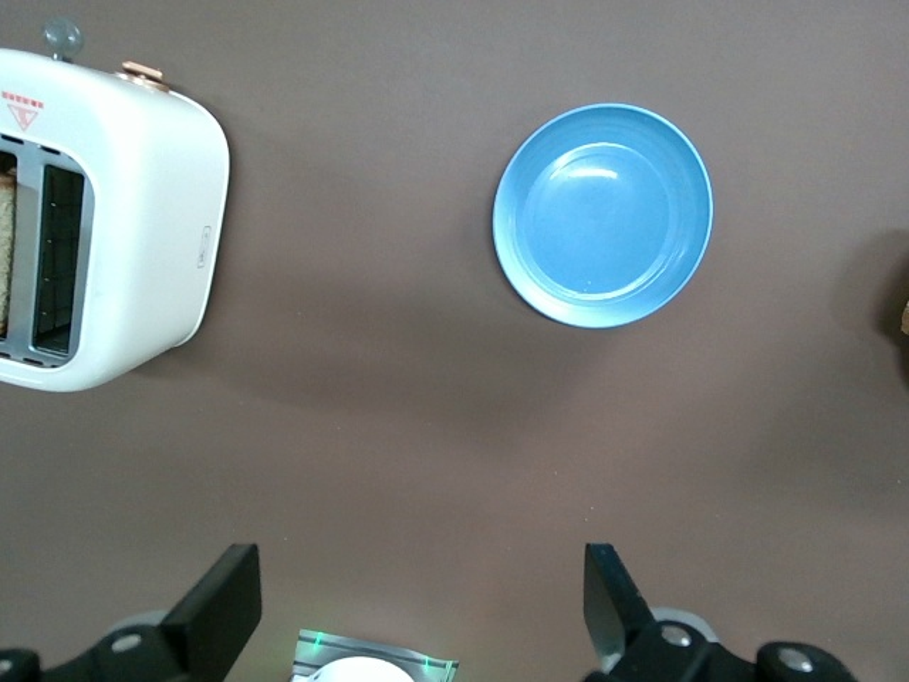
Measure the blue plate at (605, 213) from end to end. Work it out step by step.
True size ≈ 19.9 cm
Edge pixels: (501, 266), (703, 165)
Apparent size = sqrt((703 - 501)^2 + (266 - 165)^2) = 226 px
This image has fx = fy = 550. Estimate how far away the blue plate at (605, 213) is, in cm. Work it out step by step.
Depth = focal length * true size / apparent size = 550 * 19.9 / 226 = 48.4 cm
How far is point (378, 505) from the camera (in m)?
0.605
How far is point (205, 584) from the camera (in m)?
0.125
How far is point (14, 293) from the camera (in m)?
0.373
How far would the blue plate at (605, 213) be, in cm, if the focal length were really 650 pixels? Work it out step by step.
Depth = focal length * true size / apparent size = 650 * 19.9 / 226 = 57.2 cm
